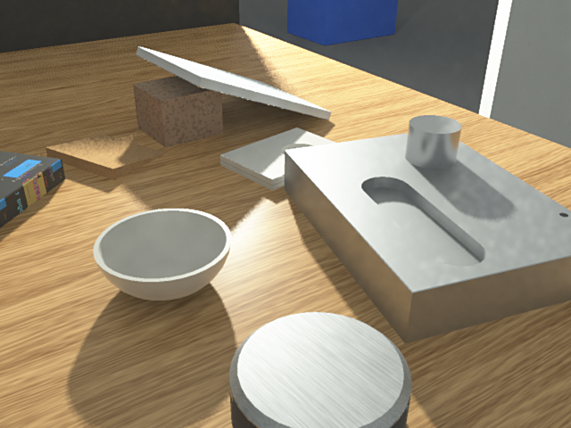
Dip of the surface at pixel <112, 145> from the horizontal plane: 9°
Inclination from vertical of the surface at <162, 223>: 21°
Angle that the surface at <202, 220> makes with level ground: 77°
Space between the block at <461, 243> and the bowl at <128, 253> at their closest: 7.4cm
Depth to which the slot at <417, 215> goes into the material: 0.9cm
